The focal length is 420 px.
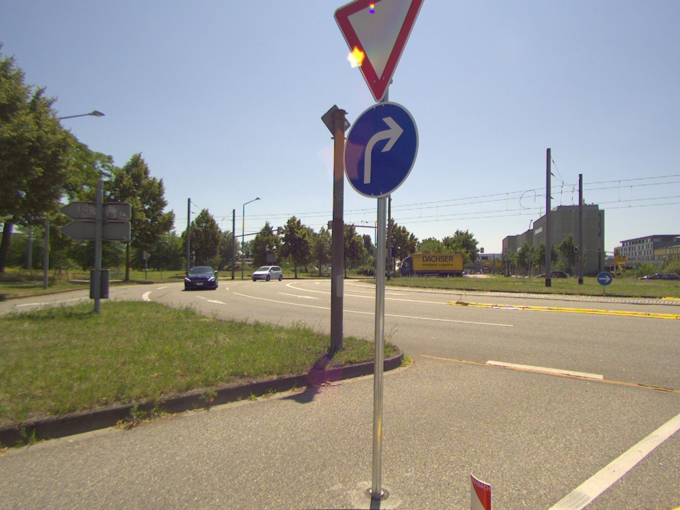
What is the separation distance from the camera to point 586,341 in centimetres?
780

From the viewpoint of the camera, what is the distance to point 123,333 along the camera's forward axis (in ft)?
25.8

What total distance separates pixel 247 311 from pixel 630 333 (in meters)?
10.1

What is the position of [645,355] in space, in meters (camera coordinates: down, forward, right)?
(1.59, 6.78, 5.04)

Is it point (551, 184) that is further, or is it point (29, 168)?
point (551, 184)

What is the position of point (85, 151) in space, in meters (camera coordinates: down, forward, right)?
(-8.81, 37.71, -22.54)

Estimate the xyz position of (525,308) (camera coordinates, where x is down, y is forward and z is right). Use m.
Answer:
(1.63, 13.04, 5.84)

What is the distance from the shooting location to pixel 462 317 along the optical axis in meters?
11.4

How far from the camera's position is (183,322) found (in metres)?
9.22

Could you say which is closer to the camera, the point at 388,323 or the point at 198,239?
the point at 388,323

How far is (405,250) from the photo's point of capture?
76064mm

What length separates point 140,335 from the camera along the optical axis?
763cm

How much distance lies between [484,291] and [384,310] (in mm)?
8211

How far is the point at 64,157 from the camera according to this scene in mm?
20706

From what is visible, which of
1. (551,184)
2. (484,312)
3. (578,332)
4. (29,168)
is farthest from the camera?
(551,184)

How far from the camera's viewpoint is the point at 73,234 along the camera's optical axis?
11.3 meters

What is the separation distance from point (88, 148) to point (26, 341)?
122 feet

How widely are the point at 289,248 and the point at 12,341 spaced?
57.2 metres

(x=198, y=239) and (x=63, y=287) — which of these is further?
(x=198, y=239)

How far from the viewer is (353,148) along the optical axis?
2728 mm

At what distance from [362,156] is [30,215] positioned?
24883mm

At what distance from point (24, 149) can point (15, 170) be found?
972 mm

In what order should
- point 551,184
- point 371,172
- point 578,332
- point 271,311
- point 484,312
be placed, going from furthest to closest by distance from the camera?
point 551,184 > point 271,311 > point 484,312 > point 578,332 > point 371,172
